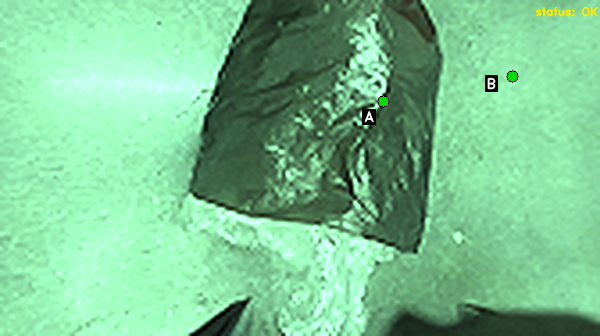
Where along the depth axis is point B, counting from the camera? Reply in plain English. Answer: Maybe 771 millimeters.
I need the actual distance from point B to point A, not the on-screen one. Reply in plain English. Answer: About 642 millimeters, straight-line.
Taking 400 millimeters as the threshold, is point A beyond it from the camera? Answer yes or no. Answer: No
